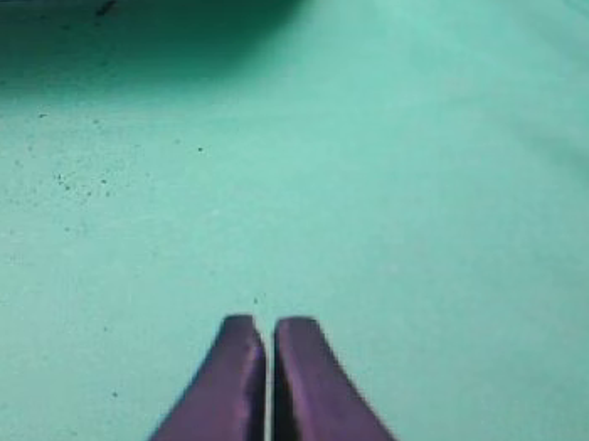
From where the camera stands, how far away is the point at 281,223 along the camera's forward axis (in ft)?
1.109

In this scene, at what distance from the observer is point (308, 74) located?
0.413 meters

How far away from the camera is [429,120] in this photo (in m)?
0.378

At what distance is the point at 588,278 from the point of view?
304mm

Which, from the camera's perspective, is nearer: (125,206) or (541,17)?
(125,206)

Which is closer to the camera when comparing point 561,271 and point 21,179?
point 561,271

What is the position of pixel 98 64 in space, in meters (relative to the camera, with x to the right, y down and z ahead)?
(-0.106, -0.084, 0.437)

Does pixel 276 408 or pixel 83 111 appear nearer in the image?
pixel 276 408

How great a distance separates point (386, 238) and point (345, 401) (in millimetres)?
236

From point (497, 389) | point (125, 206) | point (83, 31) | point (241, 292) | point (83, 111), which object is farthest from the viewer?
point (83, 31)

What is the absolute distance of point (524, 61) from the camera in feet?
1.331

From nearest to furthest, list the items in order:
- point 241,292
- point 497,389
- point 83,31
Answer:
point 497,389
point 241,292
point 83,31

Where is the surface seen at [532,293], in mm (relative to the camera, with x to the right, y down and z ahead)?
(84, 25, 301)

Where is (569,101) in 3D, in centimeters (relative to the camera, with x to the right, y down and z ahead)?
(12.6, -5.4, 37.9)

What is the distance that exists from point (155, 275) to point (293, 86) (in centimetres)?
13.2

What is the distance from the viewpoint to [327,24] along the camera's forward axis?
1.466ft

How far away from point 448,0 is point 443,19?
21 mm

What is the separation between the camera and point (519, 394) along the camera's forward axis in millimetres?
273

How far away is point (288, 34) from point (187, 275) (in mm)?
177

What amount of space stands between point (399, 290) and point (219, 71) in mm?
172

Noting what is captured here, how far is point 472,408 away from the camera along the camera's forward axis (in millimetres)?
271

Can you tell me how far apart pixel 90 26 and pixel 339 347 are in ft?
0.888

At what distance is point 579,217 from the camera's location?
12.84 inches
